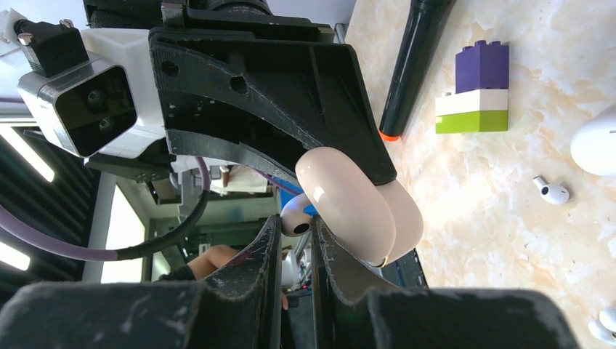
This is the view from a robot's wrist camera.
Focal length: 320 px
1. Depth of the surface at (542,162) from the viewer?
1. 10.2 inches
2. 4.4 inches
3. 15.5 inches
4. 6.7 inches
1.
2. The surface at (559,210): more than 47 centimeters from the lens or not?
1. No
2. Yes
1.
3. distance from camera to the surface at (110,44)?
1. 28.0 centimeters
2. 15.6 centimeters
2.
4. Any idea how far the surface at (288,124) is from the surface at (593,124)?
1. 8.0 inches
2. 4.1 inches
1.
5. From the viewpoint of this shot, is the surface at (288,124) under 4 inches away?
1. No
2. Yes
1.
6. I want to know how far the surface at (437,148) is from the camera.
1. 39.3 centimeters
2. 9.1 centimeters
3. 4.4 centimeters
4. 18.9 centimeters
1.
